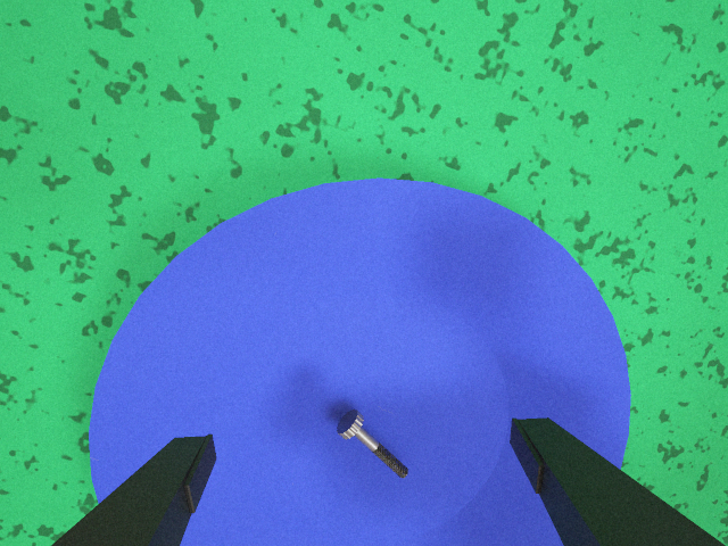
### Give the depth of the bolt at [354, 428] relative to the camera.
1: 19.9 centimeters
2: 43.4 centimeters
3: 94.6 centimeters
1: 19.9 centimeters

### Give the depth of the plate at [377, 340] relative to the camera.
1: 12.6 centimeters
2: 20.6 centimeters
2: 20.6 centimeters

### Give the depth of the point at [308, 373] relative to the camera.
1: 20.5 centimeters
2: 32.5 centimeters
1: 20.5 centimeters

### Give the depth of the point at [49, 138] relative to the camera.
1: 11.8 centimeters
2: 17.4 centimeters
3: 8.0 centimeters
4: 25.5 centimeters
2: 17.4 centimeters

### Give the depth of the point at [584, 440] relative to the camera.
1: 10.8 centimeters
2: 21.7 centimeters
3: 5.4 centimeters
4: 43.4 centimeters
2: 21.7 centimeters

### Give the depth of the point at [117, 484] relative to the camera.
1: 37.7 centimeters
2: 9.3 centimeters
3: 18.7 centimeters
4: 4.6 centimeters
3: 18.7 centimeters

